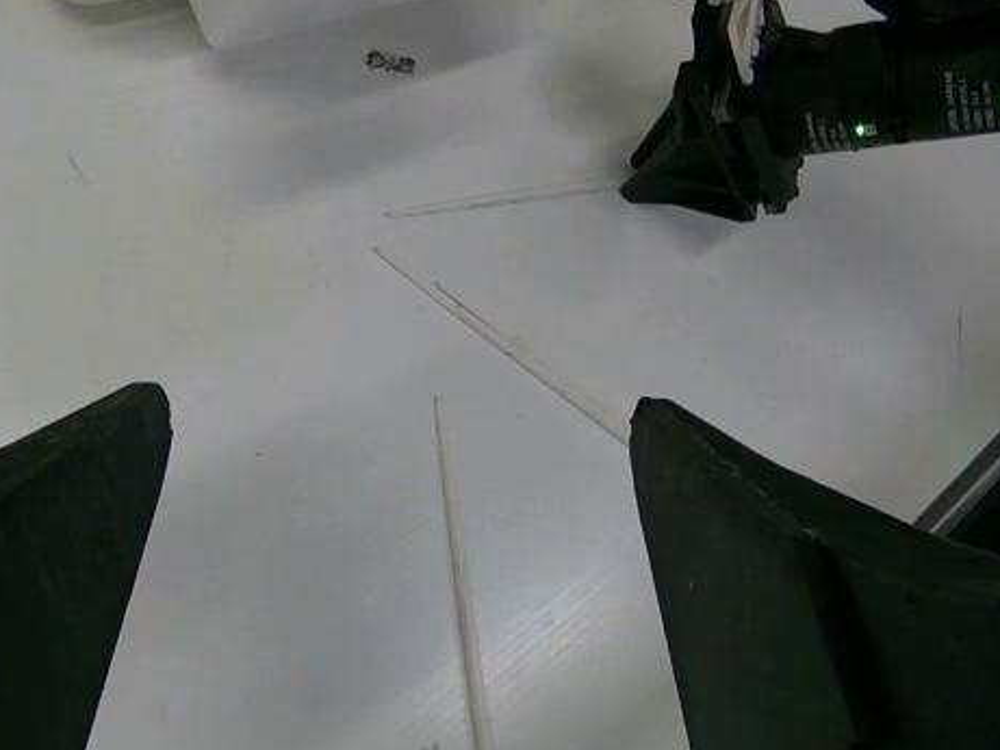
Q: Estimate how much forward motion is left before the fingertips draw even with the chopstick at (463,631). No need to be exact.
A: ~0.05 metres
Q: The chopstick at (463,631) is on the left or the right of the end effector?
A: right
